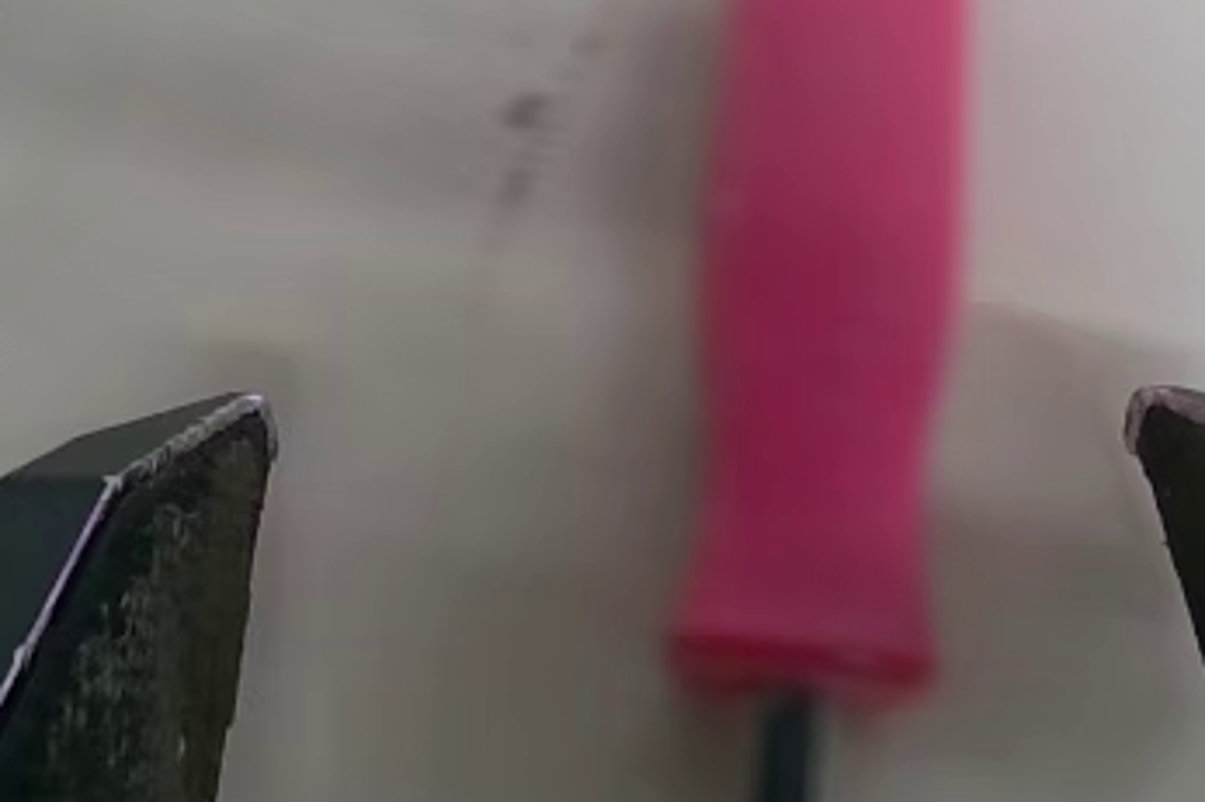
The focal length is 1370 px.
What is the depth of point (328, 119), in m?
0.123
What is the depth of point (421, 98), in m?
0.124
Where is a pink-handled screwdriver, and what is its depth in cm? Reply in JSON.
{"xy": [845, 185], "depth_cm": 10.1}
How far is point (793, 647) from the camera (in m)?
0.089
